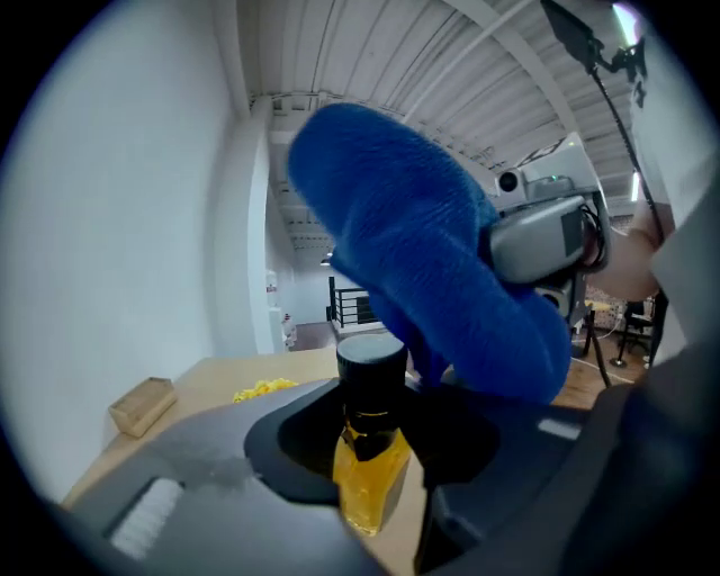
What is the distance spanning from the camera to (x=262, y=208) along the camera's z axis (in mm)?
1350

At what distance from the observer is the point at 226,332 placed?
97.0 cm

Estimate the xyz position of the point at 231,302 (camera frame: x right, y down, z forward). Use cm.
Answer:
(-88.2, 8.5, 98.3)

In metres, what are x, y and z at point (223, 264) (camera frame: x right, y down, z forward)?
(-0.933, -0.167, 0.956)

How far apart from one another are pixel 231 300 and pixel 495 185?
3.685 m

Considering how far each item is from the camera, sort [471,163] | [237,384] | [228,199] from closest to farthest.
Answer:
[237,384], [228,199], [471,163]

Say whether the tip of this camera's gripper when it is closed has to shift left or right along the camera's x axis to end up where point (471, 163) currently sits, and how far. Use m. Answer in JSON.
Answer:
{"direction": "right", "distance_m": 1.610}

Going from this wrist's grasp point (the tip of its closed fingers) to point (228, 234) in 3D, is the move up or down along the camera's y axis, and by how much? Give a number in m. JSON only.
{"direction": "up", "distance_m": 0.431}

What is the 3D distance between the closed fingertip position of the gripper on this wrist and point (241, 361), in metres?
0.917

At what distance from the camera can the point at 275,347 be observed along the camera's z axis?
178.0cm

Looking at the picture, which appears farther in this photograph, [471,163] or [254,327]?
[471,163]

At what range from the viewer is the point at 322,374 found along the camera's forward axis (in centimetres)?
63.6

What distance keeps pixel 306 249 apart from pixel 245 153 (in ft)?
12.471

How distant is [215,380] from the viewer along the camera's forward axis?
511mm

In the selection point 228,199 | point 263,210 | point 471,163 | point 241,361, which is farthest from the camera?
point 471,163

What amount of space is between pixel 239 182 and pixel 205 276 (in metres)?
0.712

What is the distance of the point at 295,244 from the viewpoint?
15.129 feet

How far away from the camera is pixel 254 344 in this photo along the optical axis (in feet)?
3.432

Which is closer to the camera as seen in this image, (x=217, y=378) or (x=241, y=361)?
(x=217, y=378)

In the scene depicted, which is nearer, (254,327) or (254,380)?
(254,380)

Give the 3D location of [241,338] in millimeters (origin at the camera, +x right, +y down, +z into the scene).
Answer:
(-833, 336, 1010)

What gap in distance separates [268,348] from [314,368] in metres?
0.909

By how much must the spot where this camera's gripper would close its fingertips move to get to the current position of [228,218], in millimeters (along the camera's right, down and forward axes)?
(-929, -546, 843)

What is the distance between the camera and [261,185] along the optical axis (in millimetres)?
1240

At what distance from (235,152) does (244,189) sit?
14.68 inches

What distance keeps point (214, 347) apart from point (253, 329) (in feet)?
0.940

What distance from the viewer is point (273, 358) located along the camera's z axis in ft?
2.554
